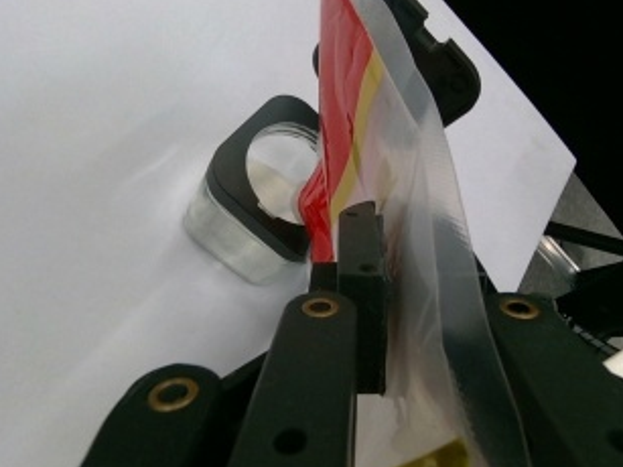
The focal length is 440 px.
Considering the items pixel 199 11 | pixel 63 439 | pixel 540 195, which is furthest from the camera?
pixel 540 195

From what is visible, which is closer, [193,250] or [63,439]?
[63,439]

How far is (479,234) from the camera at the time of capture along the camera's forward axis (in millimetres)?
383

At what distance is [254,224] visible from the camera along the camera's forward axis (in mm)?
213

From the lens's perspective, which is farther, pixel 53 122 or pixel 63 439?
pixel 53 122

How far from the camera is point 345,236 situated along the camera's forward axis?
3.73 inches

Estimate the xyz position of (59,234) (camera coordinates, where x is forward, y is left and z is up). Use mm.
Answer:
(247, 135, -1)

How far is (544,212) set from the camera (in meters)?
0.43

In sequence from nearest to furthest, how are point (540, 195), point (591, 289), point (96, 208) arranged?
point (96, 208) < point (540, 195) < point (591, 289)

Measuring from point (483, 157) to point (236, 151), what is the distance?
0.29 metres

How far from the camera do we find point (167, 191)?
27.8 cm

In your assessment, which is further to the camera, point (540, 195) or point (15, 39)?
point (540, 195)

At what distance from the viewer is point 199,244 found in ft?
0.90

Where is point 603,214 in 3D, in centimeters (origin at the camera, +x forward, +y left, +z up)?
(139.0, -97.8, 6.5)

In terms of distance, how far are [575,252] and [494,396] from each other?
1701 millimetres

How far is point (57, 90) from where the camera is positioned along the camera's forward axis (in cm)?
26.8

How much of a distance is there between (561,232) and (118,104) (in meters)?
1.50

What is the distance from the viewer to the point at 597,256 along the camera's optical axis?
1527mm

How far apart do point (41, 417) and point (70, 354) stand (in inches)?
1.20

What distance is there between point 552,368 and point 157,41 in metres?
0.32

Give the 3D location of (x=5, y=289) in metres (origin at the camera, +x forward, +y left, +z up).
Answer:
(0.230, 0.152, -0.028)

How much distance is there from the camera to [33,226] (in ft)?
0.80

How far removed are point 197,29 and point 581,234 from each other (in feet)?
4.77
